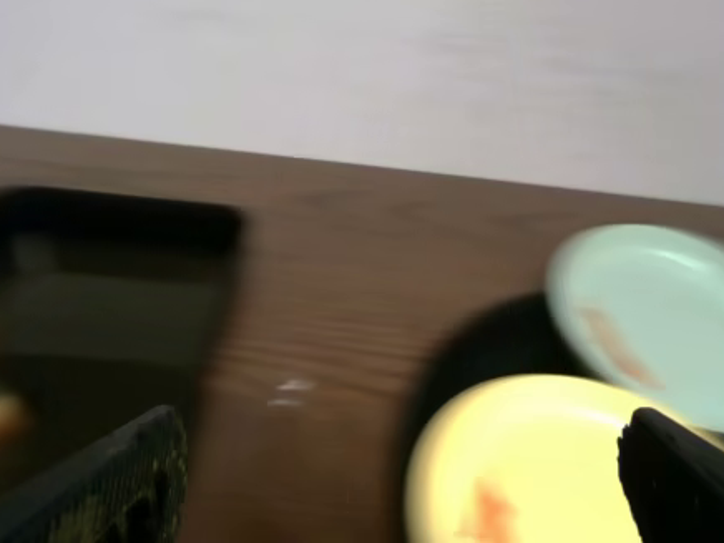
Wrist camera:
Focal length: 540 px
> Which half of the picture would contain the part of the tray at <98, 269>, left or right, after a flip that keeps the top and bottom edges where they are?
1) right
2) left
1) right
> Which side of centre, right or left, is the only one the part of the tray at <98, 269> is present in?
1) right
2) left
2) left
